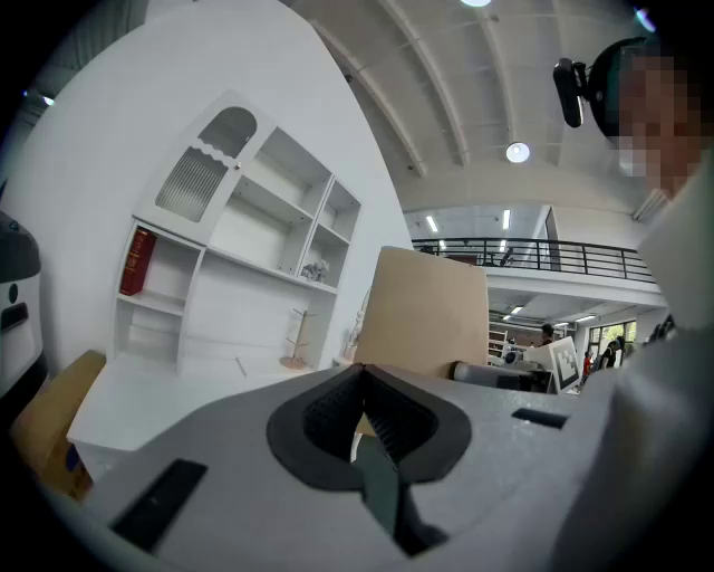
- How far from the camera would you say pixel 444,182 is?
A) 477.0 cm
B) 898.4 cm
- A) 477.0 cm
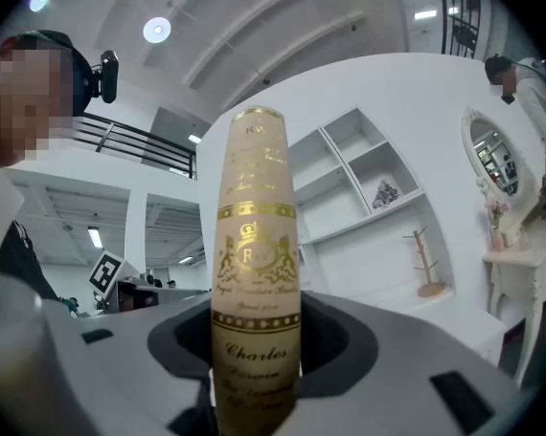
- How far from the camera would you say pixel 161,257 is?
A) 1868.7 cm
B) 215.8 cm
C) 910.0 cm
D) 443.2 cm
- D) 443.2 cm
